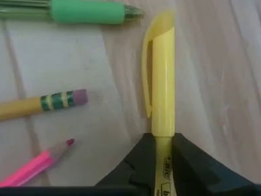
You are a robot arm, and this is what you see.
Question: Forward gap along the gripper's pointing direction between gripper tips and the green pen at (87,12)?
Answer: 1.4 cm

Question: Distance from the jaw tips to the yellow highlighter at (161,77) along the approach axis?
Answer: 0.5 cm

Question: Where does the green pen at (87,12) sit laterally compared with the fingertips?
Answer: left by 3.6 cm

